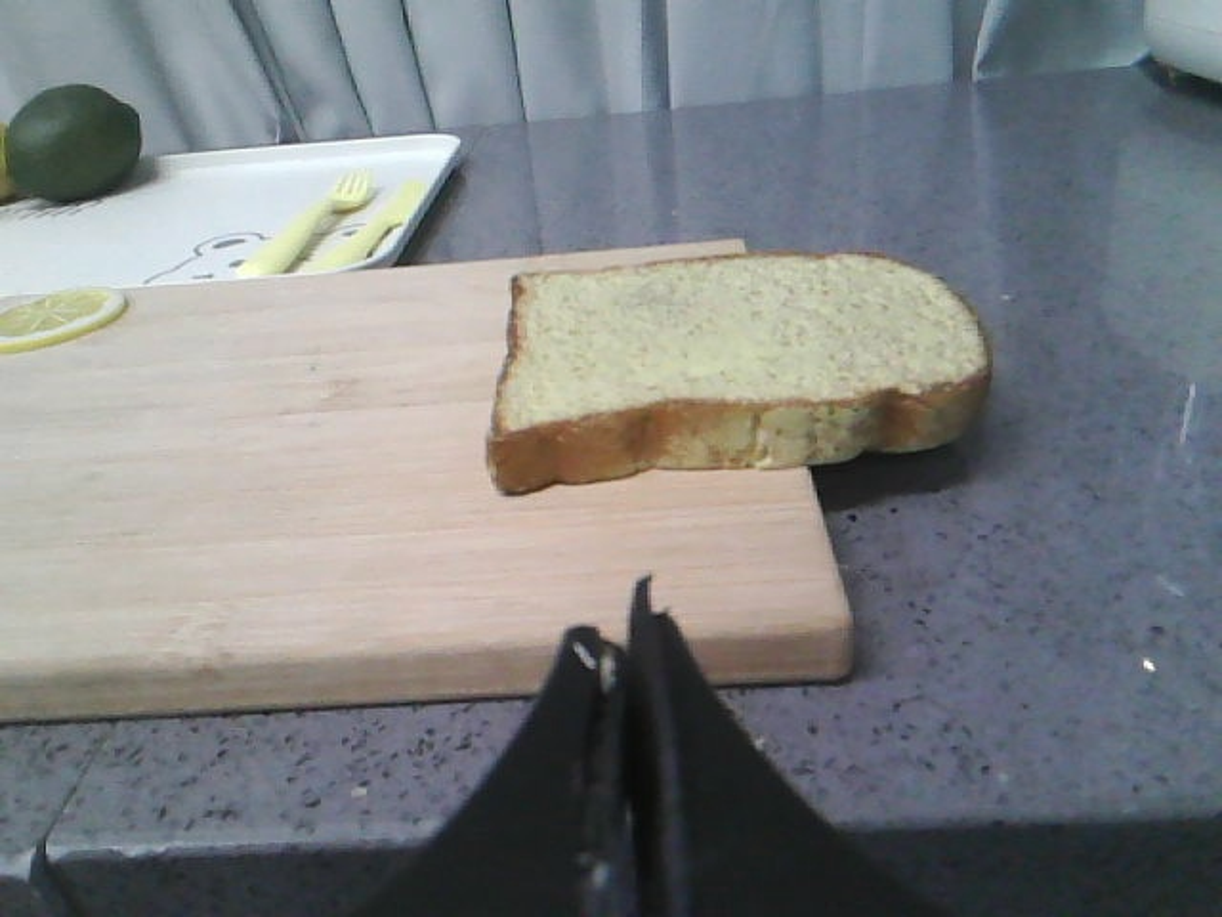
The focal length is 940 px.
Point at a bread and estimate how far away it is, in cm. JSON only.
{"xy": [728, 362], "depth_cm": 27.0}
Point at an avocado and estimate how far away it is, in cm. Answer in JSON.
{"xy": [73, 138], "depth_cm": 58.8}
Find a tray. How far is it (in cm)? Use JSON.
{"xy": [188, 214], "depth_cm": 56.5}
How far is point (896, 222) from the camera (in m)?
0.458
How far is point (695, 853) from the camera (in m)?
0.068
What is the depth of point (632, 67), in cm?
71.2
